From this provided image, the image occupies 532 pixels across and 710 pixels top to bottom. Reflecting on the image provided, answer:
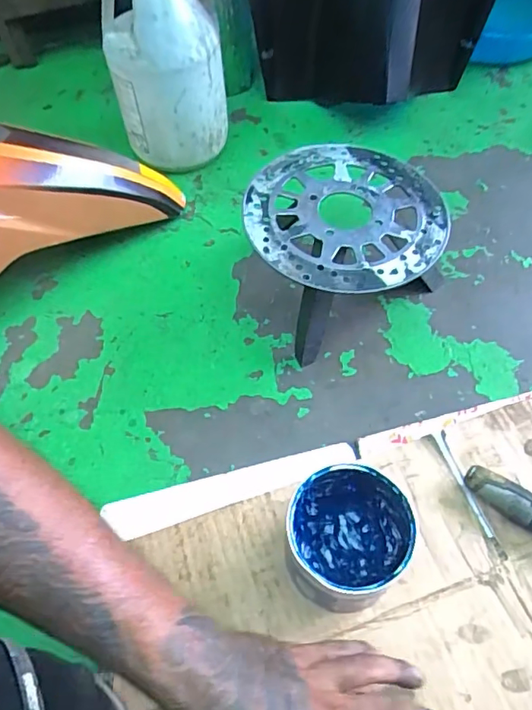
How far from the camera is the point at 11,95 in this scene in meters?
0.947

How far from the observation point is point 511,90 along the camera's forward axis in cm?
90.2

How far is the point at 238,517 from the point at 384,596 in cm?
15.0

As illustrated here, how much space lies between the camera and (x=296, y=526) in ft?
1.478

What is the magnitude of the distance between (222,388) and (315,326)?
125 millimetres

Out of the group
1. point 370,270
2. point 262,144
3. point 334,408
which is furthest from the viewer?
point 262,144

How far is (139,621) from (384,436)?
0.330m

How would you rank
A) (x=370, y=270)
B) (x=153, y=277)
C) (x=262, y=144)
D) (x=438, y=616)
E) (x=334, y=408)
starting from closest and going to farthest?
(x=438, y=616), (x=370, y=270), (x=334, y=408), (x=153, y=277), (x=262, y=144)

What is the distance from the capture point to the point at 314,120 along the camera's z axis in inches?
34.17

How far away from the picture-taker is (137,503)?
20.42 inches

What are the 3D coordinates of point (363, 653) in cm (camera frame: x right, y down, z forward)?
(6.8, 20.8, 37.3)

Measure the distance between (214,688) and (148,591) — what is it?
0.068 metres

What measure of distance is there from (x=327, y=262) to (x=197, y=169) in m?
0.353

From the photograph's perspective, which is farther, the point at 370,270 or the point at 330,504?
the point at 370,270

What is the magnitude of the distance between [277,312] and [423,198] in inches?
8.26

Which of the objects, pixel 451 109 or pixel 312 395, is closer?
pixel 312 395

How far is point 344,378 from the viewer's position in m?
0.607

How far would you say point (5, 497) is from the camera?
28.3 cm

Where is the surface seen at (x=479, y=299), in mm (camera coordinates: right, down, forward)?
(267, -69, 667)

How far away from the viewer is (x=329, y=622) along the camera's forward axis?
460 mm

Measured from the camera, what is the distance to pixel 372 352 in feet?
2.047

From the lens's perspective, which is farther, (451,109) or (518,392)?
(451,109)

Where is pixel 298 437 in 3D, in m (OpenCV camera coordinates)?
(0.034, 0.087, 0.562)
